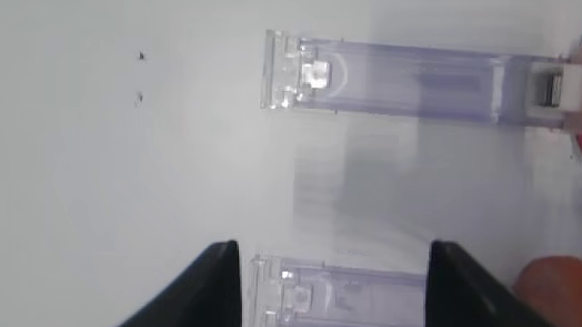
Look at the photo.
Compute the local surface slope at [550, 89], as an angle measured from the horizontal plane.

89°

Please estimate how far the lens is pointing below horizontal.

80°

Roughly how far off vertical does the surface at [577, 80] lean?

73°

